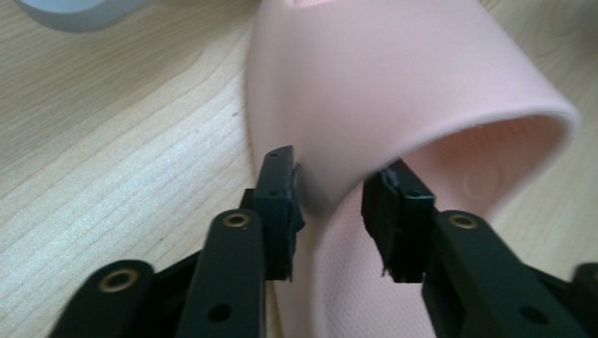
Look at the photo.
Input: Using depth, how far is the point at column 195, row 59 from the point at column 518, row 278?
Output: 0.15 m
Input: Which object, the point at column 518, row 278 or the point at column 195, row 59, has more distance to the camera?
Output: The point at column 195, row 59
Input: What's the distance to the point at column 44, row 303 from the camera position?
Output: 0.11 m
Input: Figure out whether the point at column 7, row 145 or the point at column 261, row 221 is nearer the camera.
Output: The point at column 261, row 221
